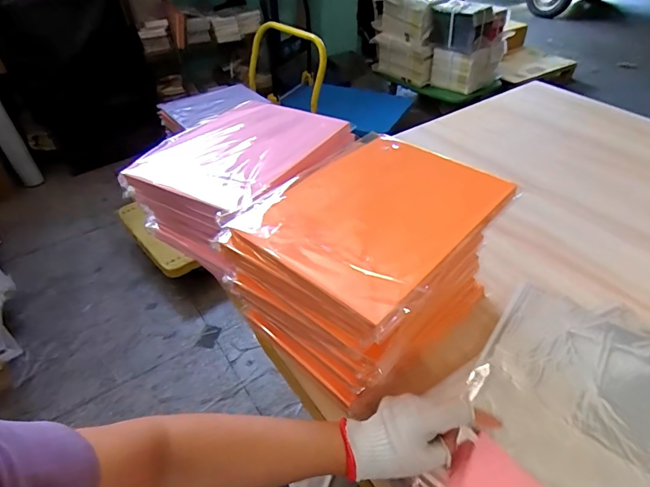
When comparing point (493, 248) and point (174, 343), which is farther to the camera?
point (174, 343)

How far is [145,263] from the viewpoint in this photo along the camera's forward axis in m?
1.723

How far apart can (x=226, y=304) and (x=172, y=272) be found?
0.819ft

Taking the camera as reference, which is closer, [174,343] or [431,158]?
[431,158]

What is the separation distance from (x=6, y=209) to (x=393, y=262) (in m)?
1.870

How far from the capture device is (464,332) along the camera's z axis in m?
0.633

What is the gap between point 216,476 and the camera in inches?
14.20

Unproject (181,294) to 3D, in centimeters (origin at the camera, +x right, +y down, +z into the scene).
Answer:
(-59.0, 21.1, 169.6)

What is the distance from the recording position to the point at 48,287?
5.229ft

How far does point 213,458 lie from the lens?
14.17 inches

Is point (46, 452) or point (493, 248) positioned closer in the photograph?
point (46, 452)

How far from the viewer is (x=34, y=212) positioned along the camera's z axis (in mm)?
1715

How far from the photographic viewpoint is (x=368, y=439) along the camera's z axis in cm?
40.6

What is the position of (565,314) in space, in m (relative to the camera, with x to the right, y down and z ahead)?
(0.369, 0.109, 0.626)

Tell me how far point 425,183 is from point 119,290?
4.959ft

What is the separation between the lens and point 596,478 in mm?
462

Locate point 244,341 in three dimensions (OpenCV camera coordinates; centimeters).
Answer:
(-29.6, 36.8, 152.9)

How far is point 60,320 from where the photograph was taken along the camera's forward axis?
4.991 ft

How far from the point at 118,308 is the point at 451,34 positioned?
240.8cm

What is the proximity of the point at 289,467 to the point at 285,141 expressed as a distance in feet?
1.479

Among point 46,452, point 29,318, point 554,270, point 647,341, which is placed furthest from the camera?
point 29,318

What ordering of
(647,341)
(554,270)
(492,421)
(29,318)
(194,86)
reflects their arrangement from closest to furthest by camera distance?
(492,421) → (647,341) → (554,270) → (29,318) → (194,86)

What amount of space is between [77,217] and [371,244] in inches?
67.69
